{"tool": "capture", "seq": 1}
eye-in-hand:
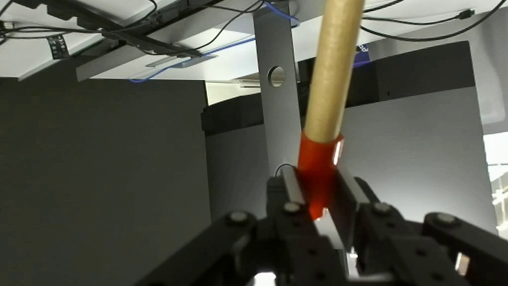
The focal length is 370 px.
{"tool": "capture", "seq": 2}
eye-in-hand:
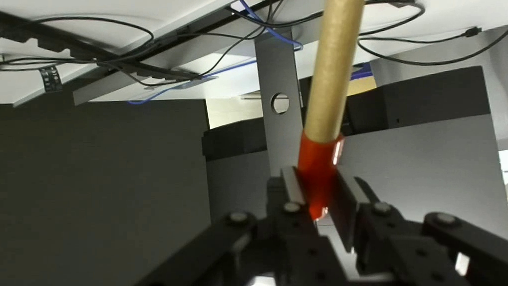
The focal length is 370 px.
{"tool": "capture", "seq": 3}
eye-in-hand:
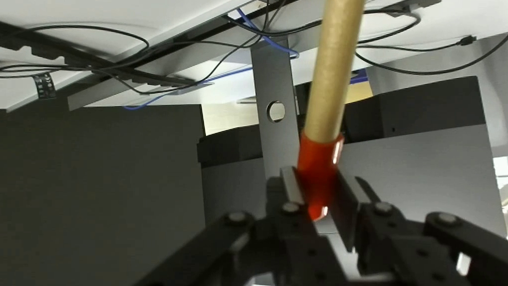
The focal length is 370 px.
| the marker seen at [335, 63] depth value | 5.4 in |
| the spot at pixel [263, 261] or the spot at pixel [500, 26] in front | The spot at pixel [263, 261] |
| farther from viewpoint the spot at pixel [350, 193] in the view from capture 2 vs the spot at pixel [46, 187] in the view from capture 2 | The spot at pixel [46, 187] in the view from capture 2 |
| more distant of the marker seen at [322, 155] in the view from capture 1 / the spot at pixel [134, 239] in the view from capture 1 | The spot at pixel [134, 239] in the view from capture 1 |
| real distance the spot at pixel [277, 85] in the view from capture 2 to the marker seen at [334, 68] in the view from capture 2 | 21.7 in |
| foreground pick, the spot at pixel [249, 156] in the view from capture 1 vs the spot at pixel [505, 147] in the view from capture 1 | The spot at pixel [249, 156] in the view from capture 1 |
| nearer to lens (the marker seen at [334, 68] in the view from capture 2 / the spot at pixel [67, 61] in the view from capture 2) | The marker seen at [334, 68] in the view from capture 2 |
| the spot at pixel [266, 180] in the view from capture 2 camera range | 31.9 in |
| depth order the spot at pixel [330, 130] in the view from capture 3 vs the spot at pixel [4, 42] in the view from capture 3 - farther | The spot at pixel [4, 42] in the view from capture 3 |
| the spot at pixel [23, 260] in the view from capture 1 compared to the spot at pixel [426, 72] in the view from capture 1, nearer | The spot at pixel [426, 72] in the view from capture 1 |
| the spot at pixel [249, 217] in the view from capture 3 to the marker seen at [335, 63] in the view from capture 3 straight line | 2.6 in |
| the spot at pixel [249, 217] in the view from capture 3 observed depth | 4.8 in |
